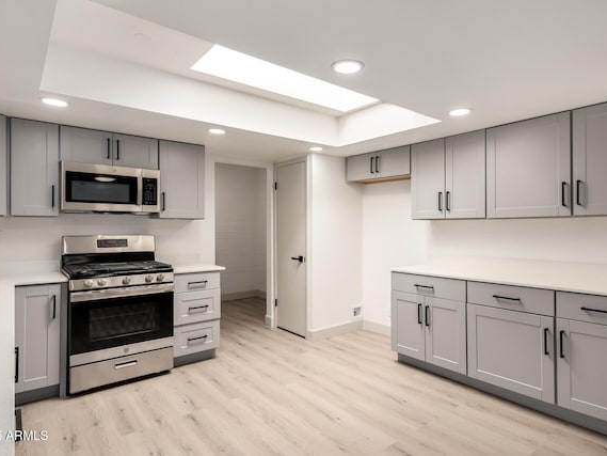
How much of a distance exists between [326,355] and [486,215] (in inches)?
81.3

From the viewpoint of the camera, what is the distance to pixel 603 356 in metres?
2.27

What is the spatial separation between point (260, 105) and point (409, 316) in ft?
7.76

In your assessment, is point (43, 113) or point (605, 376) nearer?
point (605, 376)

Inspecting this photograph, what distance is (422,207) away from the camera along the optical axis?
12.1 feet

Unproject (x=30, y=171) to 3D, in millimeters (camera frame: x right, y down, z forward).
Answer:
(-2155, -447, 2991)

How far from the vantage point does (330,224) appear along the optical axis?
175 inches

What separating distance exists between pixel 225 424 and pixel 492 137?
10.1 ft

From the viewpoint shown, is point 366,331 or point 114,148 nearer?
point 114,148

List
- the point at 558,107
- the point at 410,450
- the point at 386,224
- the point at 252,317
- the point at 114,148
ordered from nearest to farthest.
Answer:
the point at 410,450 → the point at 558,107 → the point at 114,148 → the point at 386,224 → the point at 252,317

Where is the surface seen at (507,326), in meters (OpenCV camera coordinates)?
(1.53, 0.74, 2.74)

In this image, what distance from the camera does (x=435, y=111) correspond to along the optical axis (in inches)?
108

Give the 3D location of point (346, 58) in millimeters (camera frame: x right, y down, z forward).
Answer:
(222, -879, 1917)

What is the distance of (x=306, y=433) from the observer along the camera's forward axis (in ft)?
7.88

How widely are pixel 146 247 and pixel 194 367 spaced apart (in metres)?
1.25

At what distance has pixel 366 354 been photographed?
3833 millimetres

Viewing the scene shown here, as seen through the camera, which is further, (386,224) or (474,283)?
(386,224)

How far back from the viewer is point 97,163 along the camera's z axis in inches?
129

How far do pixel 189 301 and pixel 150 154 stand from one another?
144 centimetres

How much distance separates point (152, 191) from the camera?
348 cm

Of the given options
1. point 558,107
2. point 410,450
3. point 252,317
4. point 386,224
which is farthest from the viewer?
point 252,317

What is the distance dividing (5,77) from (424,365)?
12.2 ft

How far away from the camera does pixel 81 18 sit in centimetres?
217
